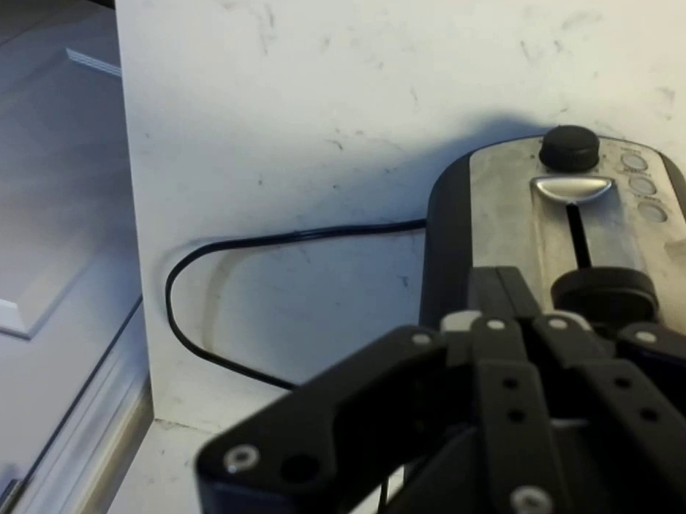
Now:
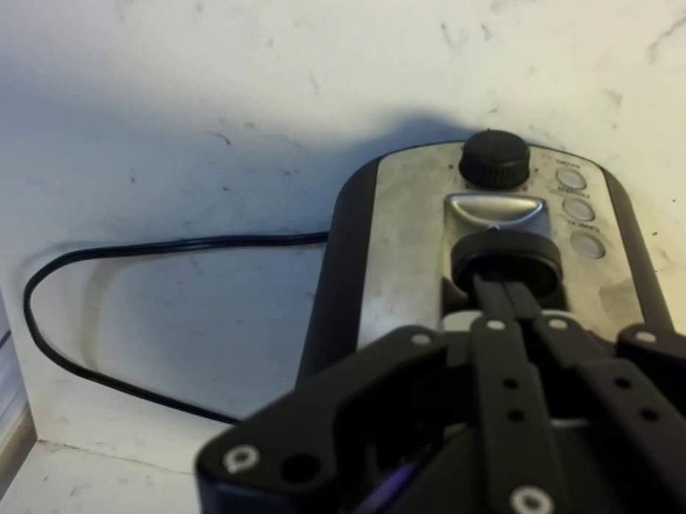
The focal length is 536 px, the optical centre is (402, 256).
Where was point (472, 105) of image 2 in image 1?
[546, 106]
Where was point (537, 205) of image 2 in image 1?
[607, 183]
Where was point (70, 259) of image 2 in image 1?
[203, 251]
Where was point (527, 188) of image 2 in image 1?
[598, 170]
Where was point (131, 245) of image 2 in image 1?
[254, 238]
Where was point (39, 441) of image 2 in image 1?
[156, 419]
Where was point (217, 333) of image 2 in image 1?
[318, 314]
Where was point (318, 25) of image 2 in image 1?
[420, 48]
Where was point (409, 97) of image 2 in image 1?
[492, 102]
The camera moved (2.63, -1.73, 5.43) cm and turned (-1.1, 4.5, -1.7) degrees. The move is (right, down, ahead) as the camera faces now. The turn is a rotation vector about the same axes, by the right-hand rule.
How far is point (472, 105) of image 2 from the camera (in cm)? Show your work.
In image 1: (546, 106)
Lens distortion: small
With the camera's turn undone = (546, 106) rotated by (1.1, -4.5, 1.7) degrees = (507, 101)
Parallax in x = 507 − 472 = 35 px
Pixels from centre = 507 − 402 = 105 px
Depth = (focal length × move right − pixels from centre × move ahead) / parallax = (536 × 2.63 − 105 × 5.43) / 35 = (1409.68 − 570.15) / 35 = 839.53 / 35 = 24.0 cm
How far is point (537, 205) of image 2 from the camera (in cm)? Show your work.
In image 1: (607, 183)
Lens distortion: small
With the camera's turn undone = (607, 183) rotated by (1.1, -4.5, 1.7) degrees = (563, 180)
Parallax in x = 563 − 537 = 26 px
Pixels from centre = 563 − 402 = 161 px
Depth = (focal length × move right − pixels from centre × move ahead) / parallax = (536 × 2.63 − 161 × 5.43) / 26 = (1409.68 − 874.23) / 26 = 535.45 / 26 = 20.6 cm
